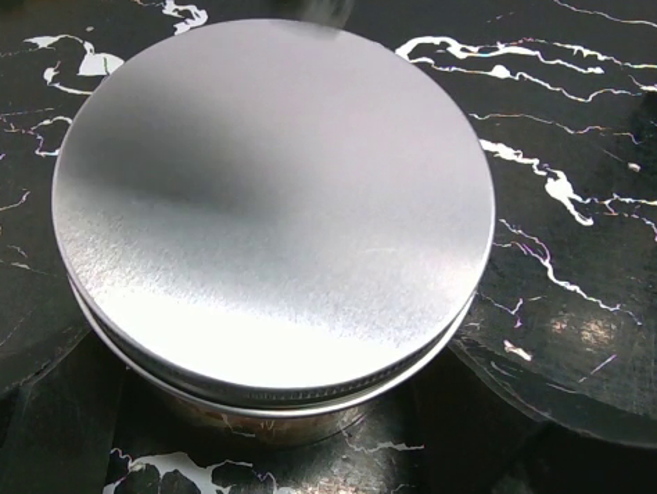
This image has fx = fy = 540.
[request] Does the round silver lid fit in 100 mm of space side to side?
A: Yes
B: No
[reply] A
[request] The round silver lid — depth?
A: 97 mm
B: 47 mm
C: 23 mm
D: 201 mm
[reply] A
